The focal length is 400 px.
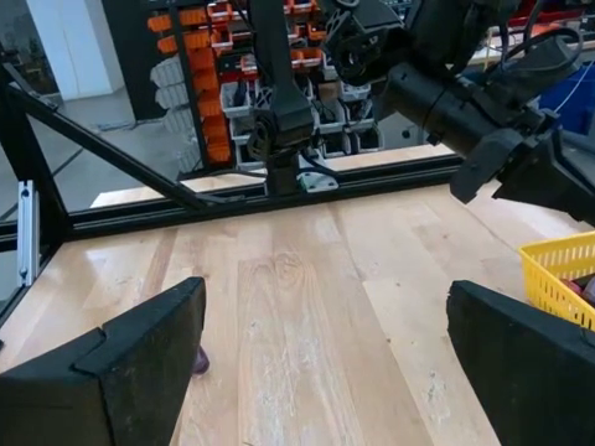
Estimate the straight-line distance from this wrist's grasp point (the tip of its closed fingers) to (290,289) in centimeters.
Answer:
35.0

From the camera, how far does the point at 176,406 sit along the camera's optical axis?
0.281 feet

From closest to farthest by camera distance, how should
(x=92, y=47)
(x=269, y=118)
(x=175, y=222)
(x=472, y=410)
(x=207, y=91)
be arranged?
(x=472, y=410) → (x=269, y=118) → (x=175, y=222) → (x=207, y=91) → (x=92, y=47)

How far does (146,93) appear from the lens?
4.280 m

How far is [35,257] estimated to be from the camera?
537 millimetres

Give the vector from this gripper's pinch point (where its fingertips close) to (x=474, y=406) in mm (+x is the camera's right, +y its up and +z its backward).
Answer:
(129, -123, -199)

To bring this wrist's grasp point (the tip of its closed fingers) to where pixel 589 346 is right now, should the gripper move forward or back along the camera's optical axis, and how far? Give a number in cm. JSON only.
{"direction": "back", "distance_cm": 4.1}

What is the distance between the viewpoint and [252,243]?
0.548 metres

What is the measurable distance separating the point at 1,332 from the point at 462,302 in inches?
20.17

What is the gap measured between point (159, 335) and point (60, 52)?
5.793m

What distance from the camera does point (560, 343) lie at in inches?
2.69

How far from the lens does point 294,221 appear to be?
591 millimetres

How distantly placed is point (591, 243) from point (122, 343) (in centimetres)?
45.4

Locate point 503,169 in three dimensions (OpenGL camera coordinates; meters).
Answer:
(0.167, 0.044, -0.328)

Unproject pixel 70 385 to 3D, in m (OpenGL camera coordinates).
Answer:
(-0.030, -0.021, -0.051)

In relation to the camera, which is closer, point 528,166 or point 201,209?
point 528,166

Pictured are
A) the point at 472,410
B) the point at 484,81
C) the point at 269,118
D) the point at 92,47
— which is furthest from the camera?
the point at 92,47

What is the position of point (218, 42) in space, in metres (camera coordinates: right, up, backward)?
(-0.455, 1.038, -2.275)

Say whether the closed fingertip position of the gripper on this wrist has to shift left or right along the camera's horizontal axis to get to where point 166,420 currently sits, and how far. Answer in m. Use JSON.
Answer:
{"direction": "left", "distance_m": 0.034}

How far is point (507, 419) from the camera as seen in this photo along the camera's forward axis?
0.267 ft

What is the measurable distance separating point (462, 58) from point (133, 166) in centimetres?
44.5

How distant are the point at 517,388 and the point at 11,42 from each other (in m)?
6.071

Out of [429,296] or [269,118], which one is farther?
[269,118]

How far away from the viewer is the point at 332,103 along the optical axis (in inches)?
87.28

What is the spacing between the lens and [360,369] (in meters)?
0.349

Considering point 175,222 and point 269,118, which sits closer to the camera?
point 269,118

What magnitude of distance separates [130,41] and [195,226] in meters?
4.205
